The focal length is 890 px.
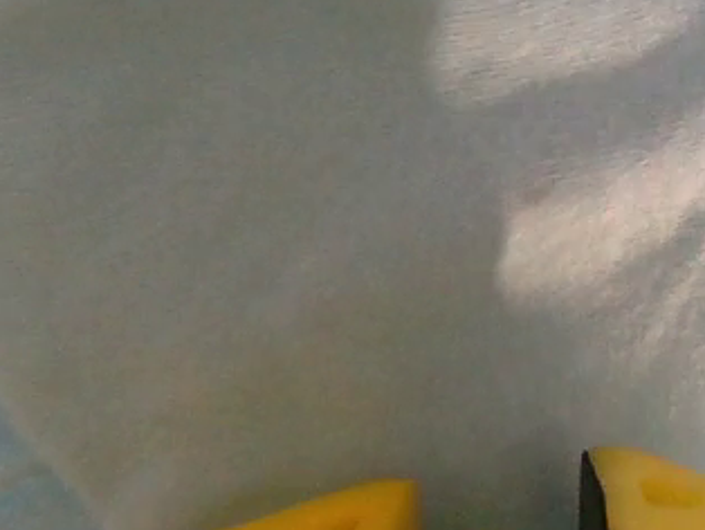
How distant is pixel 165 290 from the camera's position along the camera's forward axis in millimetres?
97

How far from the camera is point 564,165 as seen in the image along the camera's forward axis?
3.57 inches

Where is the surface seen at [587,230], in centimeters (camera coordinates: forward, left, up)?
(9.3, -2.5, 0.4)

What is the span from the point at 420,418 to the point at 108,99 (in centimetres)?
4.7

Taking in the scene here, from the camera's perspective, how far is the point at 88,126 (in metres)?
0.09

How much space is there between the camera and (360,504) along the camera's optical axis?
3.33 inches

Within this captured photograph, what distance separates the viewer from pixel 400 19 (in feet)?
0.28

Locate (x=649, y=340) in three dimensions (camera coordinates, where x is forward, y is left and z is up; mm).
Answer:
(97, -33, -9)

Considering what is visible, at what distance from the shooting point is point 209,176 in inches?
3.65

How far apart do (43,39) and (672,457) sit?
8.2 centimetres

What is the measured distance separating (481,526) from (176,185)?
52 millimetres

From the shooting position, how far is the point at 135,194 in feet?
0.31

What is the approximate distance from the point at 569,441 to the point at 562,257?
23 mm

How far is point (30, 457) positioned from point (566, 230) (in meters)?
0.06

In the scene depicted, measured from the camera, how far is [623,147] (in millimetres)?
90

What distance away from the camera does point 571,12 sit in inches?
3.36

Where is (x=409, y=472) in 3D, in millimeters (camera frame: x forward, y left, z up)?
(104, -7, -24)
